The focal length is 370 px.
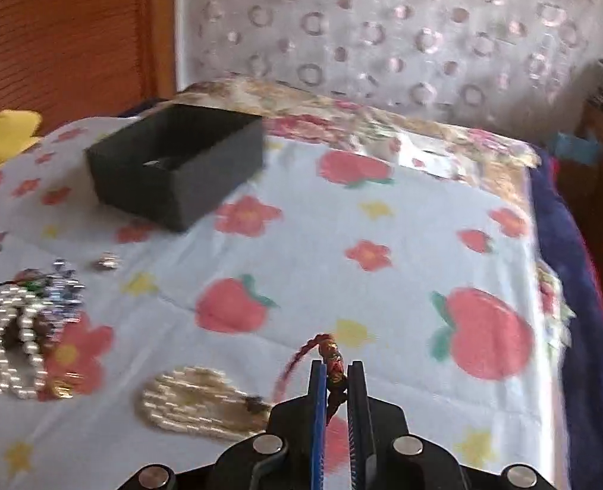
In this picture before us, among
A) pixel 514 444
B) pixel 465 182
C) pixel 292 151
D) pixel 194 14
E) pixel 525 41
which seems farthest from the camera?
pixel 194 14

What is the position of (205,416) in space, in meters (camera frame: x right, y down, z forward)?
(-0.052, 0.087, 0.171)

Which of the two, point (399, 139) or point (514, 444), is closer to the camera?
point (514, 444)

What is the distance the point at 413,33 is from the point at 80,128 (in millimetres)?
1785

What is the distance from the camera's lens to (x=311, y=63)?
195.3cm

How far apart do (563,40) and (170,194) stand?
210.2cm

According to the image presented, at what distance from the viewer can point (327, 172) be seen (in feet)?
1.223

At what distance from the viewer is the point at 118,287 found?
238 mm

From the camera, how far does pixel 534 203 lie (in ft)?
2.967

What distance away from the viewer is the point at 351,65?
6.212 ft

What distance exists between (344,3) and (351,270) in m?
1.964

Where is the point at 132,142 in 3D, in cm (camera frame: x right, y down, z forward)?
(-17.4, -10.8, 33.9)

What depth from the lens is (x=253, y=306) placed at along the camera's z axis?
231 millimetres

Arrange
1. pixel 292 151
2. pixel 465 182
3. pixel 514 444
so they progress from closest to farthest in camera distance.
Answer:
pixel 514 444 < pixel 292 151 < pixel 465 182

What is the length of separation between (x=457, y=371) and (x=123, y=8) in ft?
4.677

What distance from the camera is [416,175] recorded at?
0.380 meters

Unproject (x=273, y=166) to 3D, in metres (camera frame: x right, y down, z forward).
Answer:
(-0.030, -0.082, 0.378)

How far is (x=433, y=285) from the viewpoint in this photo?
0.829 ft

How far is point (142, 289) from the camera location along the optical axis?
238 millimetres

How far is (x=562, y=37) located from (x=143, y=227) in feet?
6.953

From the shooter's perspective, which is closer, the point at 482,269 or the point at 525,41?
the point at 482,269

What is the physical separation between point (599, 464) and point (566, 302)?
14.27 inches

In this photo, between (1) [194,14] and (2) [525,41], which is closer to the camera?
(2) [525,41]
